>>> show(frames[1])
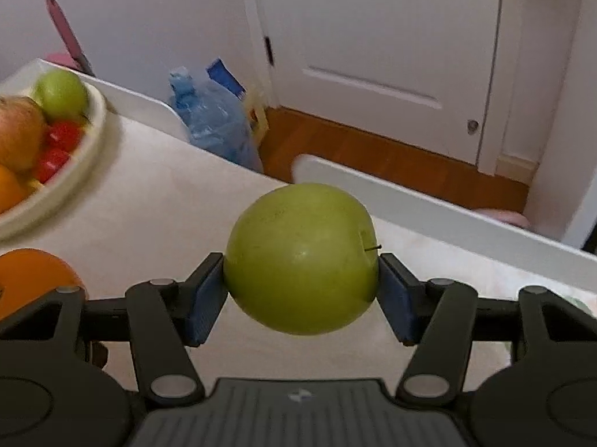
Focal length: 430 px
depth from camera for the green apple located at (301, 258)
11 cm
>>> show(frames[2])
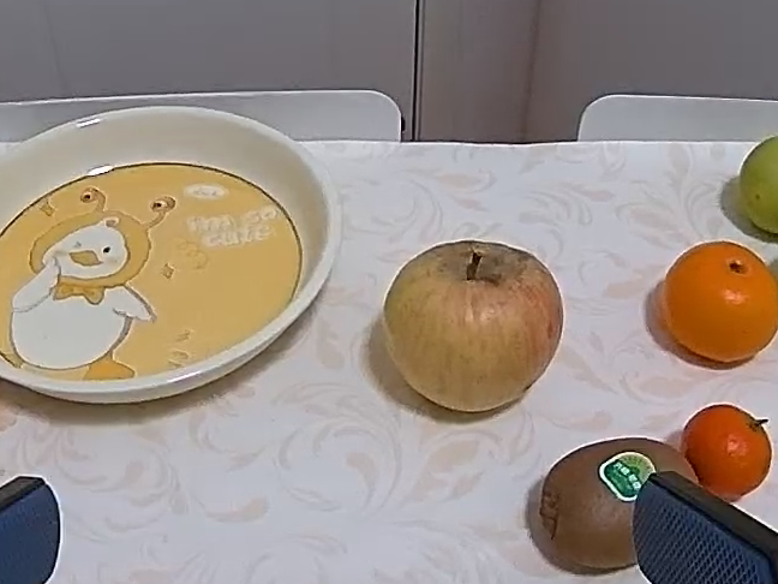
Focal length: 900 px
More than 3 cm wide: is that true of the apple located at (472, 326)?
yep
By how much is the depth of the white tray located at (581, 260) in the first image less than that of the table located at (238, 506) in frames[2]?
17 cm
